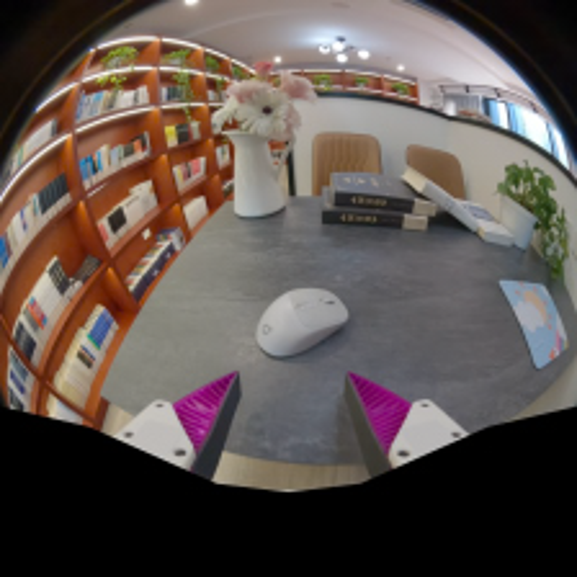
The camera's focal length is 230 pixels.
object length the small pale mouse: 97 millimetres.
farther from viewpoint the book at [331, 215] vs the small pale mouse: The book.
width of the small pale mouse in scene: 61 millimetres.
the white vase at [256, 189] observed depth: 464 millimetres.
